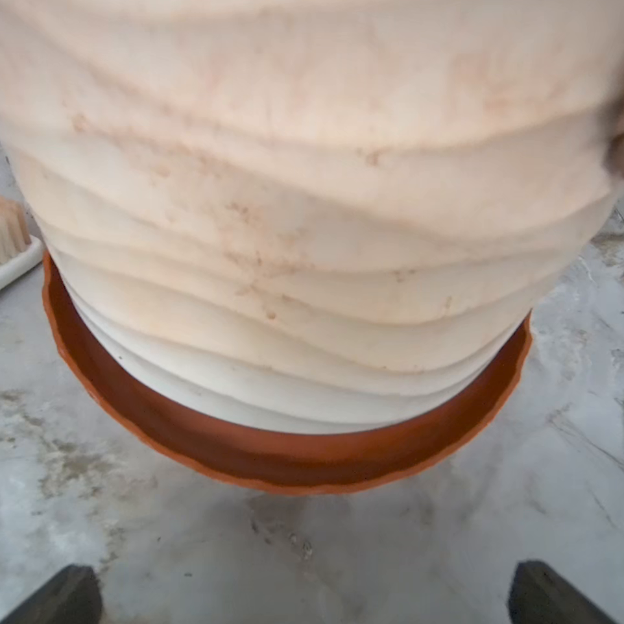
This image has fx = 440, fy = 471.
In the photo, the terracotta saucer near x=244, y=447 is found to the left of the gripper.
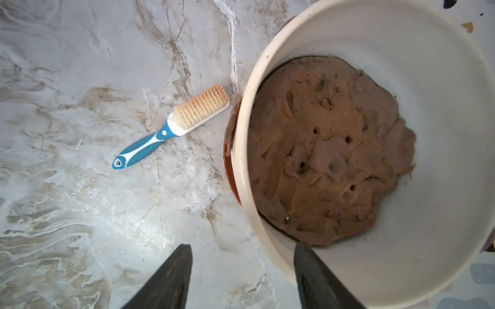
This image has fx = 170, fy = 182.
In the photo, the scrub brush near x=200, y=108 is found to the left of the gripper.
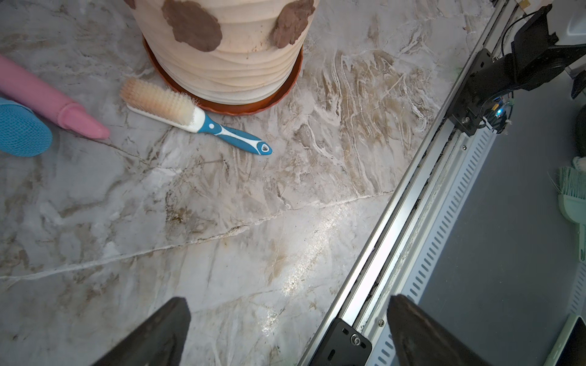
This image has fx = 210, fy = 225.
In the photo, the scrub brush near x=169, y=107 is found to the left of the gripper.
